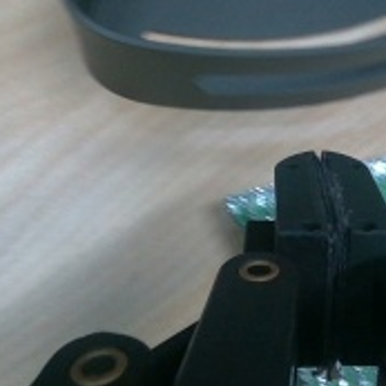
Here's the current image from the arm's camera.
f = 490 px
estimated depth of the point at <184, 320> = 174 millimetres
the point at <46, 164> depth (from camera) = 194 millimetres
the tray near <300, 79> camera depth = 187 millimetres
the point at <56, 288> camera depth = 179 millimetres
